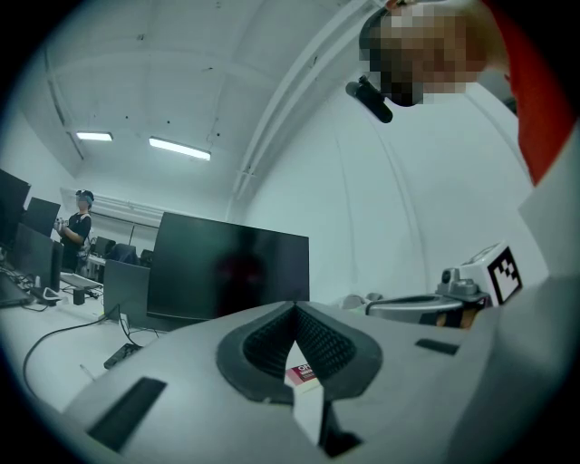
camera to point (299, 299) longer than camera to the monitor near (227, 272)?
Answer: yes
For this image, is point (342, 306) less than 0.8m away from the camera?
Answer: yes
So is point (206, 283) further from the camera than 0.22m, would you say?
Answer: yes
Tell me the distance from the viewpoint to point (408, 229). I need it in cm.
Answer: Its depth is about 43.8cm.
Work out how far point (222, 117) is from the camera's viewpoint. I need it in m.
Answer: 1.791m or so.
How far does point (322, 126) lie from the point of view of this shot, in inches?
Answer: It's about 43.8in away.
